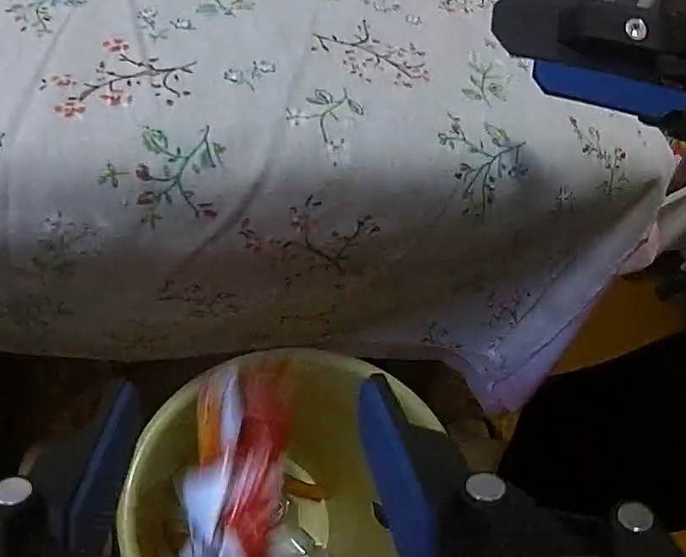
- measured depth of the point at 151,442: 10.7 inches.
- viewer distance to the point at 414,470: 3.4 inches.
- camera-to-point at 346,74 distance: 8.3 inches.
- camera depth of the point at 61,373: 16.6 inches.
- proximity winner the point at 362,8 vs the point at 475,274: The point at 362,8.
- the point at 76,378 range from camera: 16.8 inches.
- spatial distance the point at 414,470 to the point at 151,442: 9.0 inches.
